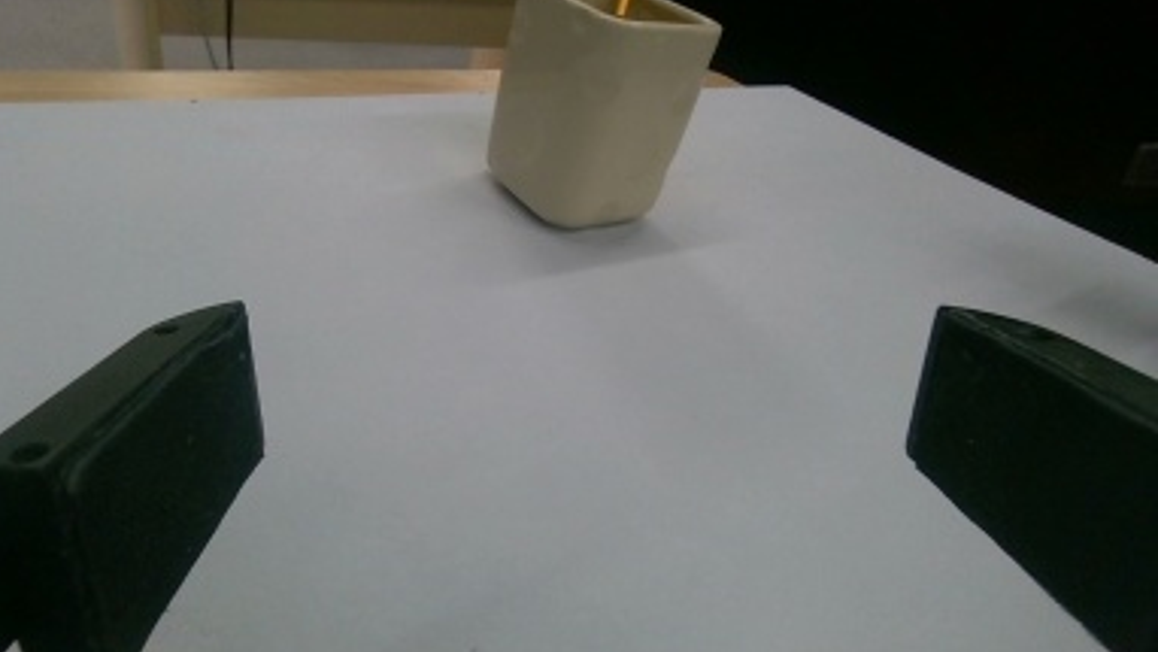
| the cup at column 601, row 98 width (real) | 9.6cm |
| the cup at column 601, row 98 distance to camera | 29.9cm |
